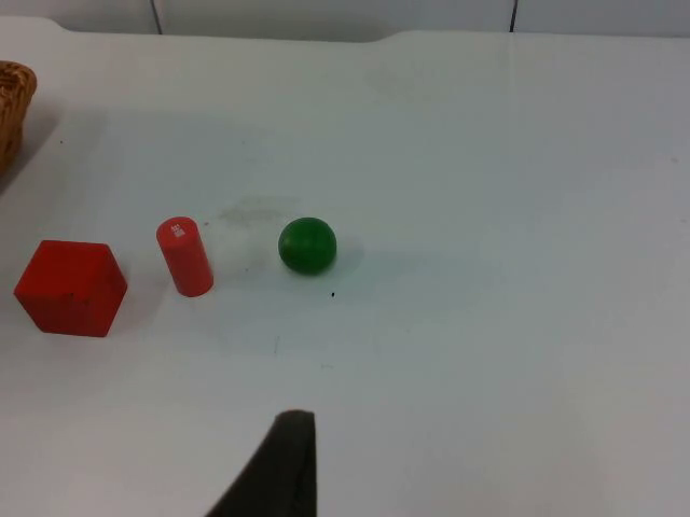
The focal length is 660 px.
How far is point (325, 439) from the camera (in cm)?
41.3
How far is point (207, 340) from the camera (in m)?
0.466
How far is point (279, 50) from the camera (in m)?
0.710
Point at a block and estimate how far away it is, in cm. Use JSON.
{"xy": [69, 287], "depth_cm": 43.8}
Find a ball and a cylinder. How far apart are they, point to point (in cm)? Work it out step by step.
Ball: pixel (307, 246), depth ≈ 48.0 cm
Cylinder: pixel (187, 256), depth ≈ 45.9 cm
Gap across the image ≈ 8.3 cm
Depth gap = 48.0 − 45.9 = 2.1 cm
Total distance = √(gap across the image² + depth gap²) = √(8.3² + 2.1²) = 8.6 cm
